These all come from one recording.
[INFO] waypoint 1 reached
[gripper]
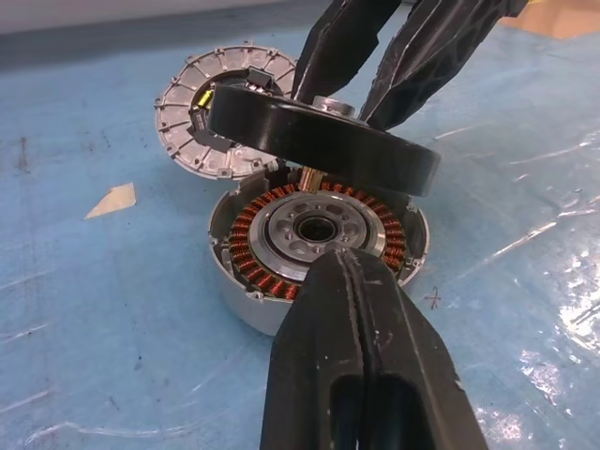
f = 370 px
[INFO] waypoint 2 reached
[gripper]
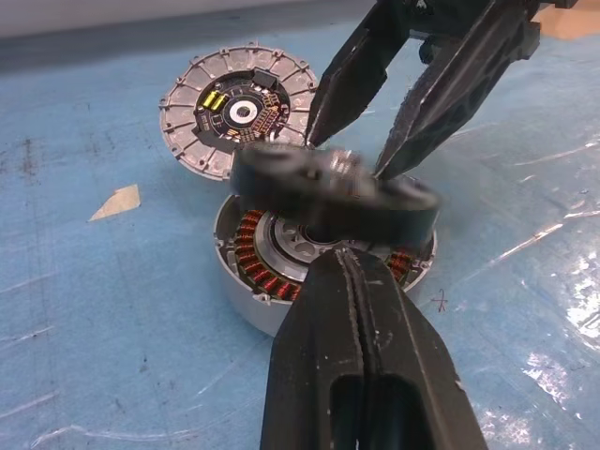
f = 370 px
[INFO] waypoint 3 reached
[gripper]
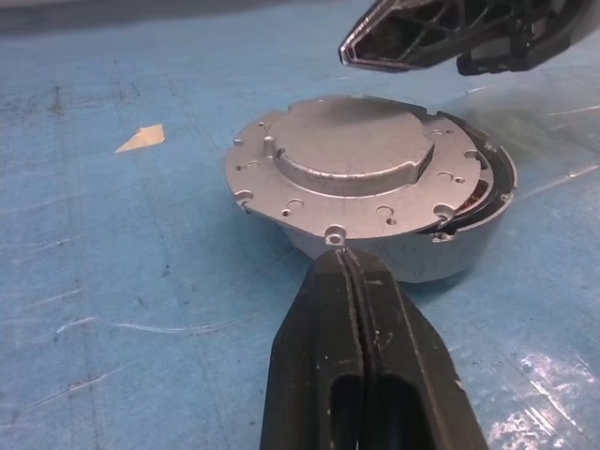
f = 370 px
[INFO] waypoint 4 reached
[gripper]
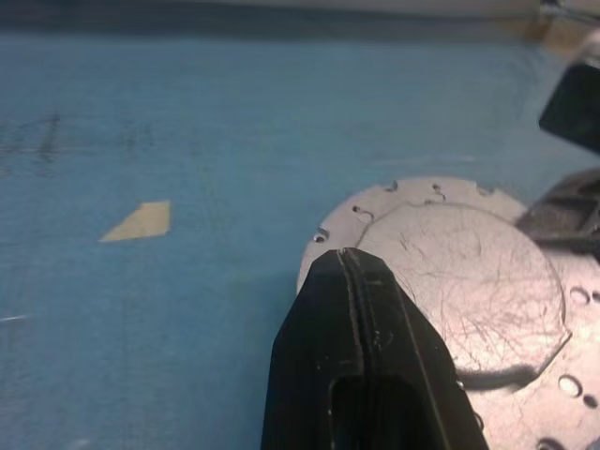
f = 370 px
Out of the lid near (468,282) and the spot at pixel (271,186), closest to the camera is the lid near (468,282).
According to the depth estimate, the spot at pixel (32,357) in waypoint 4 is 12.5 cm from the camera.
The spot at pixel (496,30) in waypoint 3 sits 13.8 cm from the camera.
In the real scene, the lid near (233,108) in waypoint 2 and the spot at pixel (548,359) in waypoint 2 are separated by 19.8 cm, point to point.
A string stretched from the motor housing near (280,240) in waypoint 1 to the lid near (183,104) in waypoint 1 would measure 10.9 cm.
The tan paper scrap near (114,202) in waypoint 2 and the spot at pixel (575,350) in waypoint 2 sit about 25.2 cm from each other.
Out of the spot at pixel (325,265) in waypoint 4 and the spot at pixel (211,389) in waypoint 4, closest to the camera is the spot at pixel (325,265) in waypoint 4.
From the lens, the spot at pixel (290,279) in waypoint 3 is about 14.6 cm away.
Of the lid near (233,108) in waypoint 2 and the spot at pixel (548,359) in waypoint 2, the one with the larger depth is the lid near (233,108) in waypoint 2.
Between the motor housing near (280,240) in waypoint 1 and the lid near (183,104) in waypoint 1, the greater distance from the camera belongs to the lid.
